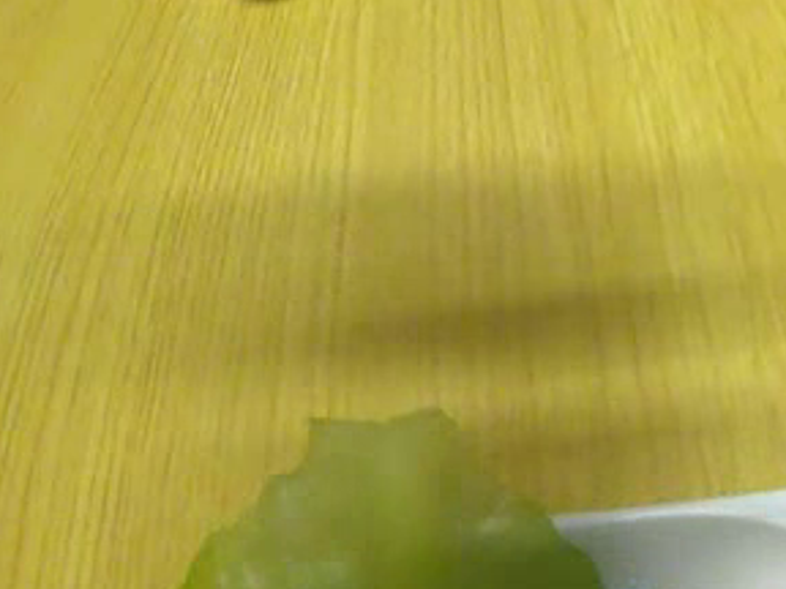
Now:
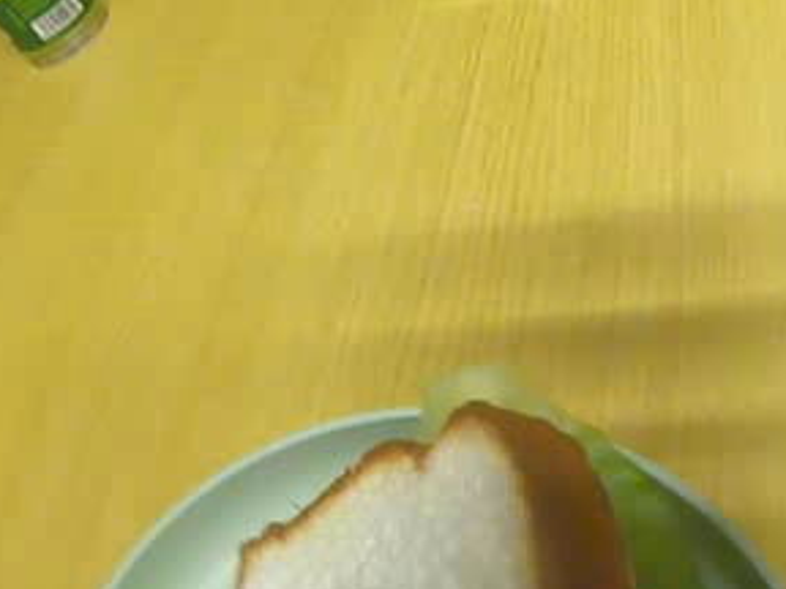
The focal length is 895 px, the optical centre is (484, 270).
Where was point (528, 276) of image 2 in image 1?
out of view
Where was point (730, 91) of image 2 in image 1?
[23, 91]
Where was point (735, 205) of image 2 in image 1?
out of view
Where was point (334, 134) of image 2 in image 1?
out of view
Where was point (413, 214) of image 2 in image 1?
out of view
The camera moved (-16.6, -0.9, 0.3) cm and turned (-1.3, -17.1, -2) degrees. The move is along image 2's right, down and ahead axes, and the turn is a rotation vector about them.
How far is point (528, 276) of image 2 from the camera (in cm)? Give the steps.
Match in image 1: out of view, so can't triangulate
Depth ~ 29.5 cm
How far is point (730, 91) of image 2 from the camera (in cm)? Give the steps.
Match in image 1: (23, 91)
Lens distortion: too large to triangulate
Depth ~ 32.4 cm
